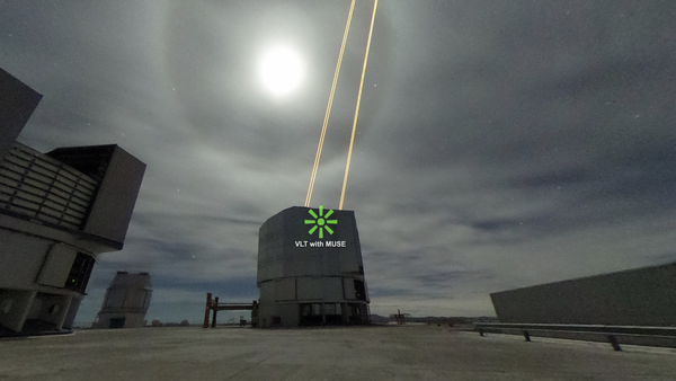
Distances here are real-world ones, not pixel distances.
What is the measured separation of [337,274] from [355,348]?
3339 centimetres

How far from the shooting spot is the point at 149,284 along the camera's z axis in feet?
190

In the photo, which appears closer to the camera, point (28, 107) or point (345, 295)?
point (28, 107)

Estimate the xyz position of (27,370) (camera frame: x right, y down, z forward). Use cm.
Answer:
(-623, 360, 467)

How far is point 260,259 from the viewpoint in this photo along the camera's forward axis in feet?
151

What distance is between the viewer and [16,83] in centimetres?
1900

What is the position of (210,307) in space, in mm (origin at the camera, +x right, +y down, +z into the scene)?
(-22151, 20199, 40344)

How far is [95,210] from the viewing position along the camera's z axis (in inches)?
940

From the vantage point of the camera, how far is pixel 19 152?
19.3 meters

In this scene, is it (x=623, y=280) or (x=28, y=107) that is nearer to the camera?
(x=623, y=280)

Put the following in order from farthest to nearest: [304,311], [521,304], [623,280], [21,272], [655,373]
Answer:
[304,311] > [21,272] > [521,304] > [623,280] > [655,373]

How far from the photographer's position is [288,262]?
4069 centimetres

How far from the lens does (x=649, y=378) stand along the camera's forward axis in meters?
3.55

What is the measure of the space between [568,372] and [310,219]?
41846mm

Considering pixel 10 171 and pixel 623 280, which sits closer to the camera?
pixel 623 280

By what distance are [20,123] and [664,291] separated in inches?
1486

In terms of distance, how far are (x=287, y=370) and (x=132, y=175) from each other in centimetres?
3422

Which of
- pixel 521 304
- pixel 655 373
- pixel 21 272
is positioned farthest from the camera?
pixel 21 272

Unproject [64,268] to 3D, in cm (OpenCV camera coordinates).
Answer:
(-2500, 717, 2131)

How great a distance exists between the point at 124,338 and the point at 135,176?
2176cm

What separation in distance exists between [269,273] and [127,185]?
2479 centimetres

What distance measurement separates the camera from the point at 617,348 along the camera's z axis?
597 cm

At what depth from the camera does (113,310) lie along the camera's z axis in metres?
51.8
